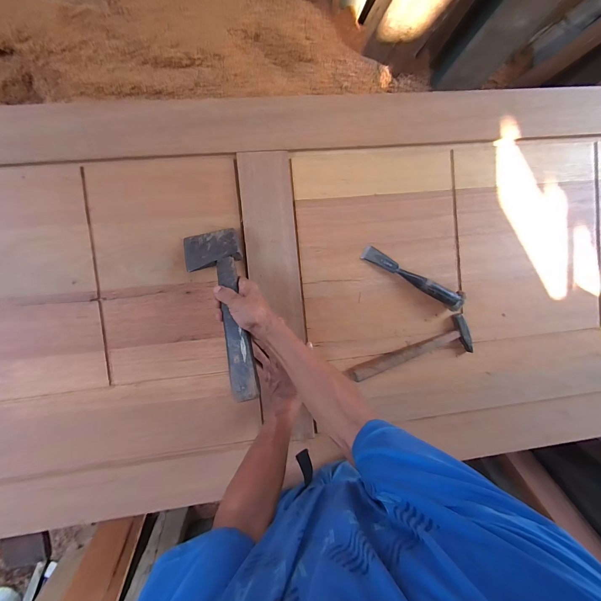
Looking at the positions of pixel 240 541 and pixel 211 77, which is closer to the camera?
pixel 240 541

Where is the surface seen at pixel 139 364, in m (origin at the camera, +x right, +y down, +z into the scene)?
(-0.328, 0.129, 0.600)

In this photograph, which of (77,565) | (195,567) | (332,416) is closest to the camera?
(195,567)

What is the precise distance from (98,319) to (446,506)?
64.4cm

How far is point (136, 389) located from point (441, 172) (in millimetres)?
795

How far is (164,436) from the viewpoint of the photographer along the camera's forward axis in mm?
630

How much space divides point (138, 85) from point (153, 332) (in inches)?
20.56

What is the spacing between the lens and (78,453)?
1.925ft

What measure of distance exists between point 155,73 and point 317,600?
86.1 centimetres

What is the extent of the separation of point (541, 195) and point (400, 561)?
2.588ft

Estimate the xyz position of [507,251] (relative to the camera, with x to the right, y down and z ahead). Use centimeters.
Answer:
(46.8, -11.2, 66.8)

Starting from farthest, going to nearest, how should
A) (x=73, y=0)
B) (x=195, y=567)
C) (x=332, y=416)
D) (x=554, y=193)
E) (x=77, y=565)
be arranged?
(x=77, y=565) → (x=554, y=193) → (x=73, y=0) → (x=332, y=416) → (x=195, y=567)

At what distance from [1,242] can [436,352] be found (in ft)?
3.005

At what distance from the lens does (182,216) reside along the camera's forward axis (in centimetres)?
59.0

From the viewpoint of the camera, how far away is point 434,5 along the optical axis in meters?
0.614

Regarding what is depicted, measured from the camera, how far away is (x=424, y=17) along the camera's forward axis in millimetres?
640

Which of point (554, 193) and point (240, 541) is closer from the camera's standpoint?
point (240, 541)

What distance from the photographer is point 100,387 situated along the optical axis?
0.589m

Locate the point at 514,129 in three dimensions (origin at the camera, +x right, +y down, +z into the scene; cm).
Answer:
(46.2, -36.9, 63.8)

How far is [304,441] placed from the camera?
0.637m

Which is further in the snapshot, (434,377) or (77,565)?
(77,565)

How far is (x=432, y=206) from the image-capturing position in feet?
2.138

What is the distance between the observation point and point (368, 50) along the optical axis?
2.431ft
